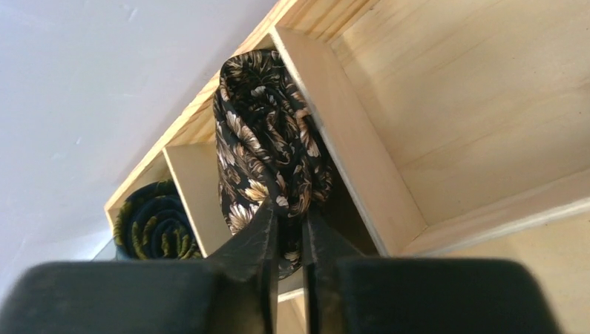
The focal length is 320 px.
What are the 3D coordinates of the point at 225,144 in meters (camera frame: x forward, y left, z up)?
(0.136, 0.029, 0.010)

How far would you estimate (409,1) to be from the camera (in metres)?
0.14

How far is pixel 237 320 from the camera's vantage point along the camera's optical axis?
5.2cm

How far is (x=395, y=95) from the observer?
15.1cm

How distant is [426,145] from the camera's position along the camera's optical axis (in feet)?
0.48

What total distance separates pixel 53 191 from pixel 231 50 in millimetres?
180

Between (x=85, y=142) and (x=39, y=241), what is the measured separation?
19.0cm

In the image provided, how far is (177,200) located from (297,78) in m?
0.13

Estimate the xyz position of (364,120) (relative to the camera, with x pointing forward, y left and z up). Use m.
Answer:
(0.157, -0.034, 0.023)

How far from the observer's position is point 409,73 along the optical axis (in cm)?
14.5

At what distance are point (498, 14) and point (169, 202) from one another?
202 mm

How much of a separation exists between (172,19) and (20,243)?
0.29m

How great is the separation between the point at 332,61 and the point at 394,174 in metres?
0.06

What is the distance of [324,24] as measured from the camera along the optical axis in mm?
152

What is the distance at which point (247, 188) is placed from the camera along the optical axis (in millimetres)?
133

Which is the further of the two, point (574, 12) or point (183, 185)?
point (183, 185)

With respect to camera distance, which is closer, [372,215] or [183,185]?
[372,215]

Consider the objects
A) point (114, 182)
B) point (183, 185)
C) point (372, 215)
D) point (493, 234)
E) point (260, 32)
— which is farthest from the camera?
point (114, 182)

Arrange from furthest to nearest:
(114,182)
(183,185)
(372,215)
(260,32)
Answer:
(114,182)
(183,185)
(260,32)
(372,215)

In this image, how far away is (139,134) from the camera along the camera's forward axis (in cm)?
22.7

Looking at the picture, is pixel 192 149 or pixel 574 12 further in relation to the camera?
pixel 192 149

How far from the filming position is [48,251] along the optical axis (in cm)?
36.1

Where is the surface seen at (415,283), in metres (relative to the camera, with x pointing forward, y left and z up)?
(0.033, -0.013, -0.012)
